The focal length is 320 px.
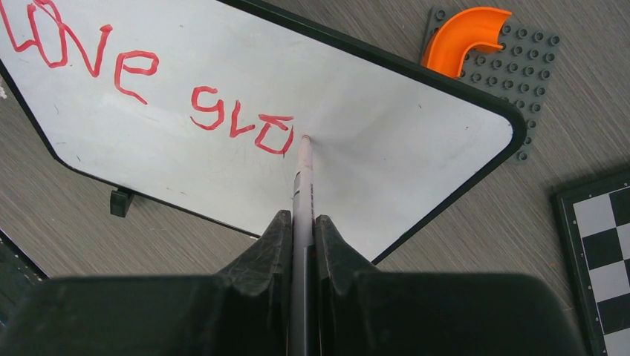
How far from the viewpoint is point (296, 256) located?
112mm

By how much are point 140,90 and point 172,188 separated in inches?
3.87

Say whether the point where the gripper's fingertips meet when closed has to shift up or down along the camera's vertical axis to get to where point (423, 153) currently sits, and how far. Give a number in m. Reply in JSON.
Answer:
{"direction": "up", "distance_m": 0.034}

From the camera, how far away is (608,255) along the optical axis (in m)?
0.32

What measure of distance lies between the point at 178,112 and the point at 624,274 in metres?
0.44

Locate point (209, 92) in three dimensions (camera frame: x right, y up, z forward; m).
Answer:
(-0.055, 0.049, 0.175)

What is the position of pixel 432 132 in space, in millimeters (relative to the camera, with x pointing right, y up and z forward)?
(61, 25, 161)

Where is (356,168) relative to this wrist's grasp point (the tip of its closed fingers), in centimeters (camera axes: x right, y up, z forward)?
(3.1, 2.6, 4.6)

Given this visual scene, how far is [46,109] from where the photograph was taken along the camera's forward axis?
8.82 inches

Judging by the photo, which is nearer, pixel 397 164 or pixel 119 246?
pixel 397 164

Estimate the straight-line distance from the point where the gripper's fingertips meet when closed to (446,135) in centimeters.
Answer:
8.3

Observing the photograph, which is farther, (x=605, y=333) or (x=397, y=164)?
(x=605, y=333)

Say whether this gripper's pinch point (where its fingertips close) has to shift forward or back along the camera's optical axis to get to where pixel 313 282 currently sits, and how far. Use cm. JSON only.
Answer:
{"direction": "back", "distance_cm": 4.8}

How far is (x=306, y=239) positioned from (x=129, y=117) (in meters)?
0.16

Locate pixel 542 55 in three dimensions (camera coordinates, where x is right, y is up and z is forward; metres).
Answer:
(0.222, 0.121, 0.303)

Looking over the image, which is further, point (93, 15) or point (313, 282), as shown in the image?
point (93, 15)

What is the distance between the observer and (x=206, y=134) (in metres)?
0.20

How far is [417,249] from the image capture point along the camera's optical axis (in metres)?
0.34

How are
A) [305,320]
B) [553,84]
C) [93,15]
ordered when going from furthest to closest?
[553,84] > [93,15] > [305,320]

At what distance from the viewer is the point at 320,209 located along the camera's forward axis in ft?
0.78

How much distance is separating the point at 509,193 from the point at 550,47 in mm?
145

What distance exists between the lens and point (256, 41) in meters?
0.15

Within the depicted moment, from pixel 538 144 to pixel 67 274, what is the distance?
0.50 m

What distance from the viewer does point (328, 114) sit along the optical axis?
0.17 metres

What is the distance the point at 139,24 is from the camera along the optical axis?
154 millimetres

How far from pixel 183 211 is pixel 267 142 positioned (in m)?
0.14

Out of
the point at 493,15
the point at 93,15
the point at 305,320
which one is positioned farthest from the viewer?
the point at 493,15
